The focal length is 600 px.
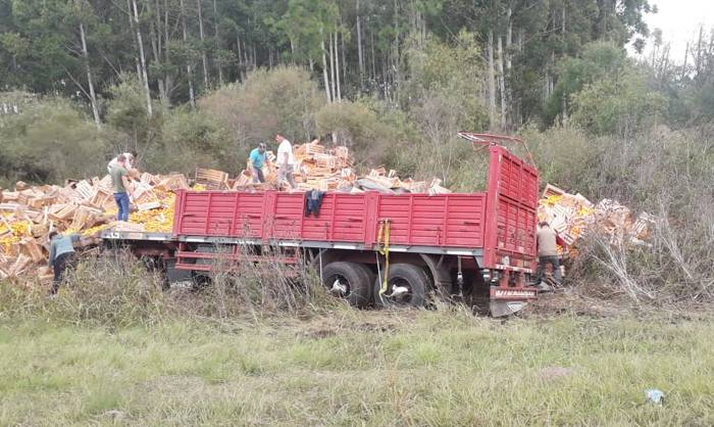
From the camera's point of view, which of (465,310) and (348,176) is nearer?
(465,310)

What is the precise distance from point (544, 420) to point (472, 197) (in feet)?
17.0

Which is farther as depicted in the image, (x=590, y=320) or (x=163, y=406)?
(x=590, y=320)

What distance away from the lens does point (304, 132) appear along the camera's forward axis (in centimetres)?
2744

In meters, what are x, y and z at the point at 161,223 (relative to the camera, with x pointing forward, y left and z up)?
(12.59, 4.09, -0.20)

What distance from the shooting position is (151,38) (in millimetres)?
38281

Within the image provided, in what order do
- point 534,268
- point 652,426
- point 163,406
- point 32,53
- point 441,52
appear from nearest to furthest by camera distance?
point 652,426 < point 163,406 < point 534,268 < point 441,52 < point 32,53

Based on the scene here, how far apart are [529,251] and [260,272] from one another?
4.60m

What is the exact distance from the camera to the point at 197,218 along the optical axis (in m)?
11.0

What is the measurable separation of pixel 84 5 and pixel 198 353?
35.4 m

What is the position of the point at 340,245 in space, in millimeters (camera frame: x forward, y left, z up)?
(9633, 263, -507)

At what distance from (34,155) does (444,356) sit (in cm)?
2175

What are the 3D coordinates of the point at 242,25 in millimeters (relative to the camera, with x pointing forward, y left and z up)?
(43906, 8324, 13711)

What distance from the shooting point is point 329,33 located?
3403 cm

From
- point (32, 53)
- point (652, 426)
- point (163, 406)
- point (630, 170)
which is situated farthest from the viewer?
point (32, 53)

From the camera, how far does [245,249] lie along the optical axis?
30.8ft

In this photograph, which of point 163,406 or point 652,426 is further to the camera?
point 163,406

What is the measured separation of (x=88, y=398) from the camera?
466 centimetres

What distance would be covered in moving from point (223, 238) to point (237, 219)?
0.41m

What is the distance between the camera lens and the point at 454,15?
33.3 metres

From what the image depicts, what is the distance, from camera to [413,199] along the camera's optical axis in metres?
9.23

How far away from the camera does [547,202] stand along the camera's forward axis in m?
14.1

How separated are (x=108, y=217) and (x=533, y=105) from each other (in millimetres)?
27419
